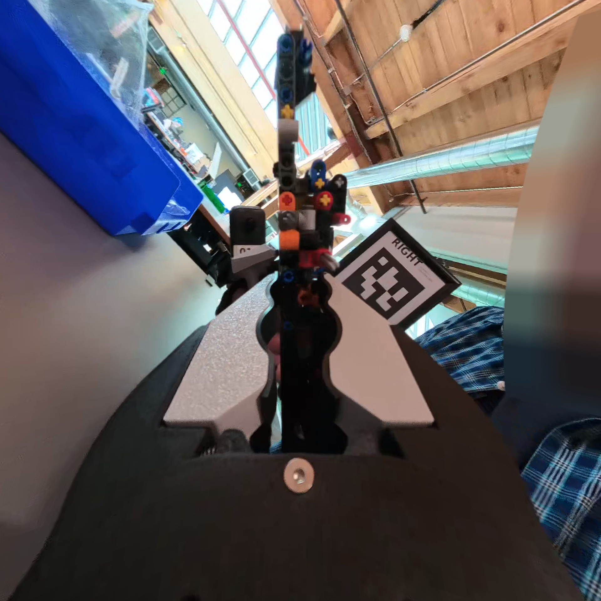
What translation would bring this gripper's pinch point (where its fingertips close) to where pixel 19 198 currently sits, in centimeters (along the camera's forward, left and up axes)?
(4.9, 22.4, 6.6)

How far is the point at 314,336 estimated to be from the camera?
0.414 ft

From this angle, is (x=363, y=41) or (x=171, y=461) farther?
(x=363, y=41)

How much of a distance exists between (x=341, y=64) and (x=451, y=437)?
186.34 inches

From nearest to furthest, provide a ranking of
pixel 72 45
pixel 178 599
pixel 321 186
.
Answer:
pixel 178 599 → pixel 321 186 → pixel 72 45

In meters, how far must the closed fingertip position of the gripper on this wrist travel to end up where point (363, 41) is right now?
4.376

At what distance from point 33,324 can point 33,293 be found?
0.027 metres

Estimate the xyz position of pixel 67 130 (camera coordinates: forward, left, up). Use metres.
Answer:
(0.247, 0.229, 0.167)

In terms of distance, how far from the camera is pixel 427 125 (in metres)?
3.119

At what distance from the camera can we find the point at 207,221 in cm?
141.8

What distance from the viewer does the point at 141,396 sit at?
0.224 ft

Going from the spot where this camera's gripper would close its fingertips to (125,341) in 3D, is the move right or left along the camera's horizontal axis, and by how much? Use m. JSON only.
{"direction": "left", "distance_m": 0.135}

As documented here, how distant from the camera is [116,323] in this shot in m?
0.200

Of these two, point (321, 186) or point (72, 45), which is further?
point (72, 45)

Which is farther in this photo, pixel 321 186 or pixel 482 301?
pixel 482 301

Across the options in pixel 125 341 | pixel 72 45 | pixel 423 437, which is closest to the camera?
pixel 423 437

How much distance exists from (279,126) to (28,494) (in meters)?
0.177

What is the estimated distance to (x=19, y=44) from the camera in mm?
221

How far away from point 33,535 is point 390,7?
409.0 cm

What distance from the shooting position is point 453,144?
211.5cm

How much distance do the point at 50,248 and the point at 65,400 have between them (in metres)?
0.134

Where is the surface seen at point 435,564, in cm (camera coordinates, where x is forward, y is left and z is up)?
(3.9, -2.1, -4.1)

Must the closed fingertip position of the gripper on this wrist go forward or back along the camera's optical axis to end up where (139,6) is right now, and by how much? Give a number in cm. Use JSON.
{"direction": "forward", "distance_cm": 5.3}

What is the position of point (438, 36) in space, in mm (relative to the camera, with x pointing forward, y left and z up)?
(2394, -1312, 2507)

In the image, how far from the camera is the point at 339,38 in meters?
3.318

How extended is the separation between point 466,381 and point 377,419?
0.907ft

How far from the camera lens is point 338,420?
0.072 m
